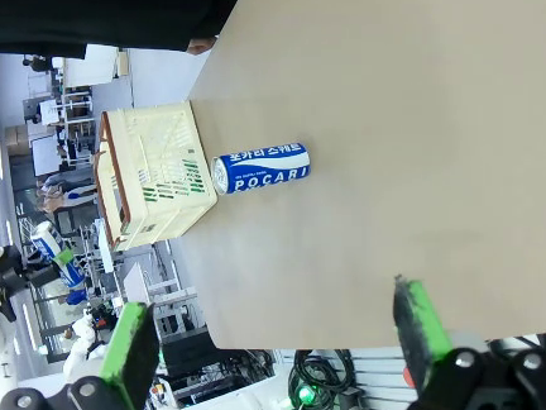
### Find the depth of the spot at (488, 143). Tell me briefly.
Somewhere near 37.8 centimetres.

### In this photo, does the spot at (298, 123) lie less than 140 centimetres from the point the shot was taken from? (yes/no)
yes

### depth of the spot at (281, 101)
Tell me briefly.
Close to 68.6 centimetres.

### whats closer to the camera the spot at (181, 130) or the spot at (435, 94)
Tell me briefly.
The spot at (435, 94) sits closer.

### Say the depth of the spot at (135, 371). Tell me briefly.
Its depth is about 10.8 centimetres.

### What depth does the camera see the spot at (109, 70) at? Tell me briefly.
The spot at (109, 70) sits about 465.4 centimetres away.

